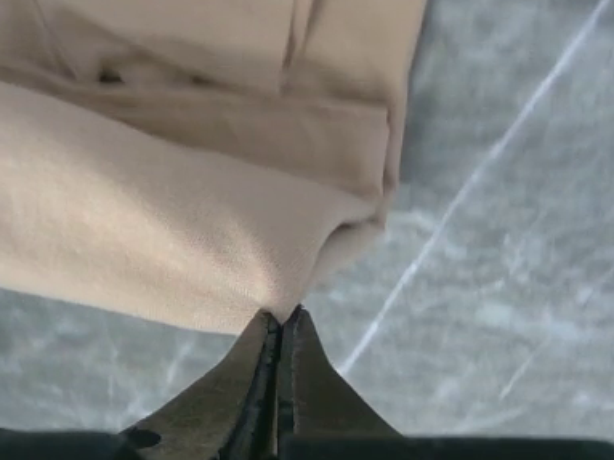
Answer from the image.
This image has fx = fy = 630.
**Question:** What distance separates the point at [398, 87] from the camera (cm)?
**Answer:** about 24.9 centimeters

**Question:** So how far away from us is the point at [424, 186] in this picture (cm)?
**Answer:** about 27.6 centimeters

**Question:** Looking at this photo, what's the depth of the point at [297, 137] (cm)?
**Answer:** about 24.6 centimeters

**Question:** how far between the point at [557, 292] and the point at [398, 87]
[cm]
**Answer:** about 12.2 centimeters

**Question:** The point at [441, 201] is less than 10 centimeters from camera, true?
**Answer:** nope

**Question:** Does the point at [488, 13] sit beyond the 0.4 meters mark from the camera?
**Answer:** nope

